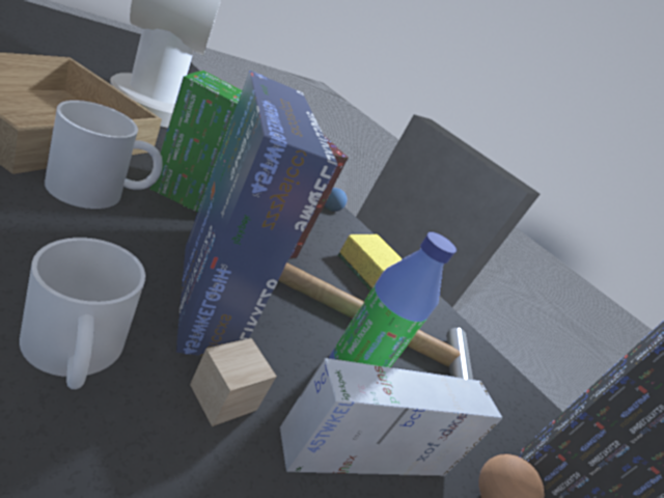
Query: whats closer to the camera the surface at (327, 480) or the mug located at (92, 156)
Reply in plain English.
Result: The surface at (327, 480) is nearer.
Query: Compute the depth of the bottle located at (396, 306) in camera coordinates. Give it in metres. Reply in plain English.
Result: Somewhere near 0.421m.
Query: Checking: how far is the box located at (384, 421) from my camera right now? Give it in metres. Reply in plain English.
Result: It's roughly 0.354m from the lens.
